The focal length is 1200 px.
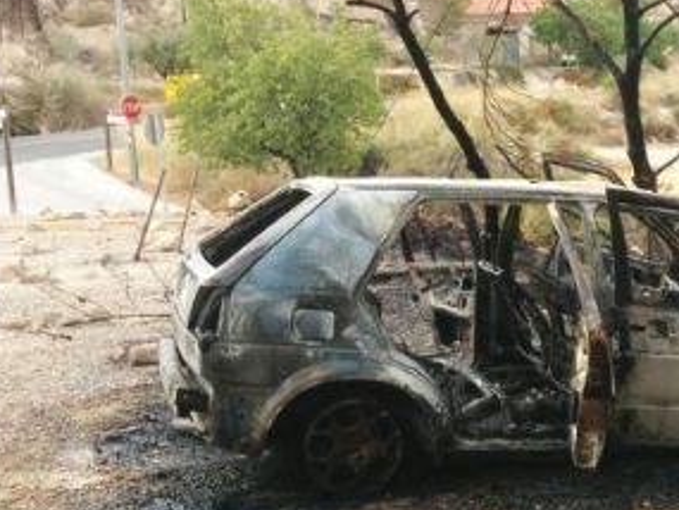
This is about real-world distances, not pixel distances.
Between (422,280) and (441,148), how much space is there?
16.1 metres

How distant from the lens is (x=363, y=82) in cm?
1923

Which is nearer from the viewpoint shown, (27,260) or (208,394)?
(208,394)

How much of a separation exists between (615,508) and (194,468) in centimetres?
208

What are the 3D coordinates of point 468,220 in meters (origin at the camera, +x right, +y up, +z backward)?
(0.67, 0.18, -6.29)

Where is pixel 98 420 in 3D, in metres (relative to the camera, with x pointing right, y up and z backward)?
(-1.32, -0.93, -6.85)

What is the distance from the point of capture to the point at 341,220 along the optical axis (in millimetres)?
5344

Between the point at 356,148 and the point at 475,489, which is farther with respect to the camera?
the point at 356,148

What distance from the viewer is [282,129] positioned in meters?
19.2

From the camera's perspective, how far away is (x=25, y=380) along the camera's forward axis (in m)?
7.80

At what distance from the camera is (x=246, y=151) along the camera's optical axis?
64.5 feet

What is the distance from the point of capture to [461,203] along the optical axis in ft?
19.2

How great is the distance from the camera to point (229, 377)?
5169mm

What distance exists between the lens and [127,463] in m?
6.11

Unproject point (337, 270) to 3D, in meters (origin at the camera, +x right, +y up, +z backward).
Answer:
(-0.01, -0.07, -5.26)

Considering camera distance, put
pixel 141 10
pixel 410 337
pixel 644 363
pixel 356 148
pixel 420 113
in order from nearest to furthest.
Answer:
pixel 644 363 < pixel 410 337 < pixel 356 148 < pixel 420 113 < pixel 141 10

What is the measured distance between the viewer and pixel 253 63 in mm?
19057

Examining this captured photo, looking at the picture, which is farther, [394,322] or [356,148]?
[356,148]

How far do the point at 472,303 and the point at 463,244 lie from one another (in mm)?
1469

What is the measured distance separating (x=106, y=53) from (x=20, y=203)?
37906 millimetres

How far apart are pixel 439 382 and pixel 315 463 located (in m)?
0.68

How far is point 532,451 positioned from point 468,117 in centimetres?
1717

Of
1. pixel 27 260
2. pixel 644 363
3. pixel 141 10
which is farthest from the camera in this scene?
pixel 141 10
